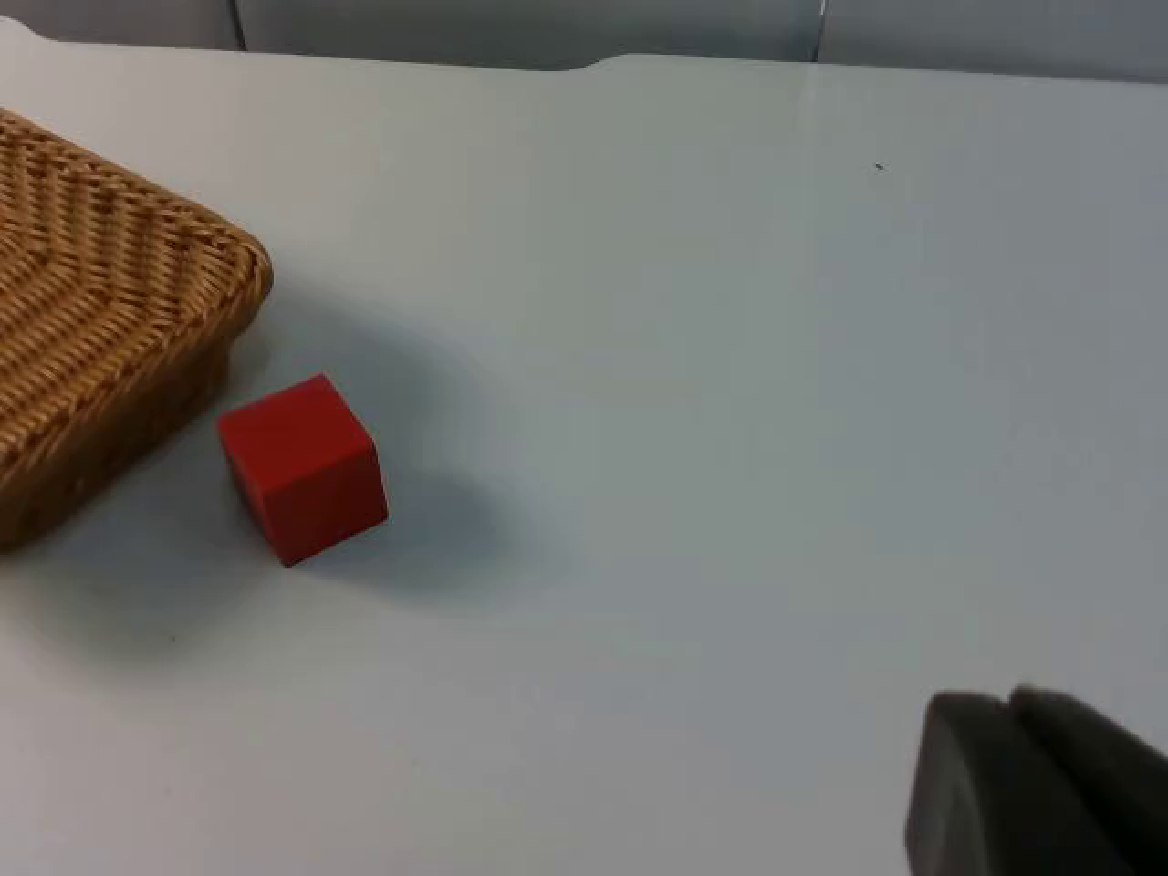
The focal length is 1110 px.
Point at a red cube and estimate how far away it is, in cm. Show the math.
Pixel: (303, 466)
Edges: (271, 395), (342, 541)
Span in pixels = √((342 − 271)² + (541 − 395)²) = 162 px
Real span ≈ 6.8 cm
Depth = focal length × real span / span in pixels = 1110 × 6.8 / 162 = 46.6 cm
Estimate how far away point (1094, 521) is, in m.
0.49
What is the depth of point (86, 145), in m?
0.67
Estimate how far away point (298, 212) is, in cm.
63.1
